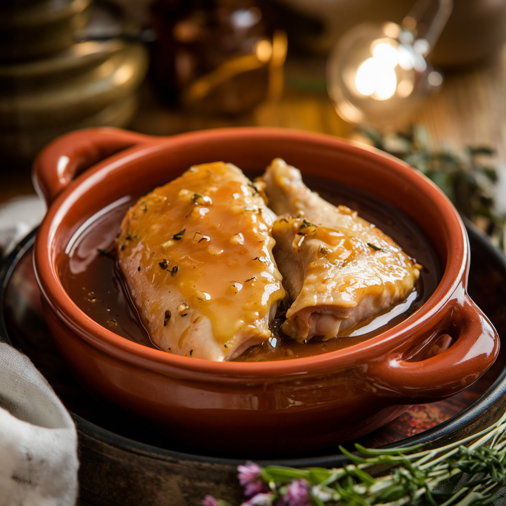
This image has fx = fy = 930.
**Question:** Please determine how far apart the dish handle at (446, 362) and the terracotta dish at (257, 386) are.
A) 7.1 cm
B) 1.7 cm
C) 0.8 cm
D) 3.5 cm
**Answer:** A)

